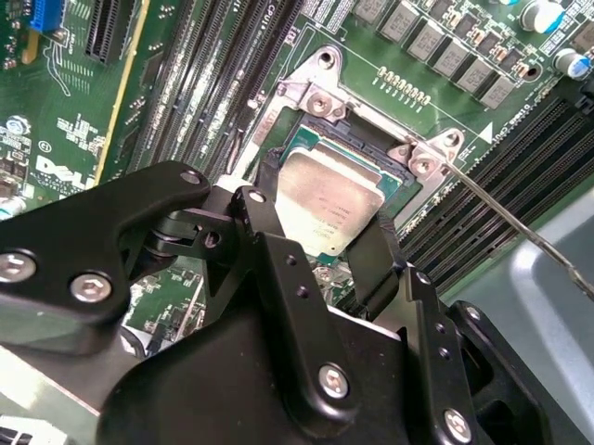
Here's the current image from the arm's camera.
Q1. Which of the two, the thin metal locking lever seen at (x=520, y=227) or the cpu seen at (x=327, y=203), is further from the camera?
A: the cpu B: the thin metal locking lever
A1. A

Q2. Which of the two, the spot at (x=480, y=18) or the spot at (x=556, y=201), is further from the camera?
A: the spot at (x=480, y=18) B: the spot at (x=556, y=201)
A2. B

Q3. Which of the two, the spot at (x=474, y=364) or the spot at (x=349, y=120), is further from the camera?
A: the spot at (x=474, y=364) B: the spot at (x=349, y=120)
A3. B

